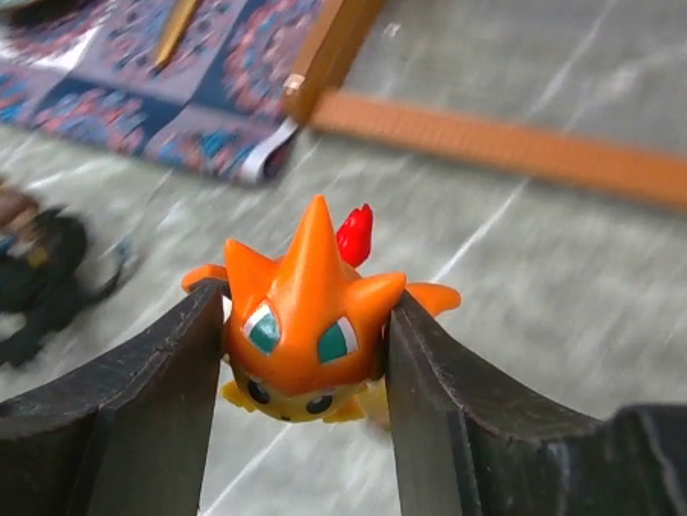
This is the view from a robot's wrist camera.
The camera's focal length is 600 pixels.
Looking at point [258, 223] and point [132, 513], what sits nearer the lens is point [132, 513].
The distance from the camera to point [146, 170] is 36.8 centimetres.
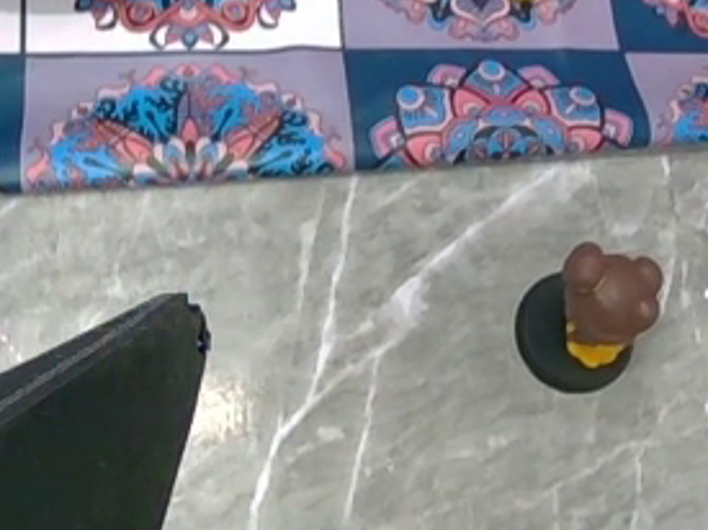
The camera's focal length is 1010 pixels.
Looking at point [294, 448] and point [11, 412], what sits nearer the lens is point [11, 412].
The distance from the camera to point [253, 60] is 39.2 centimetres.
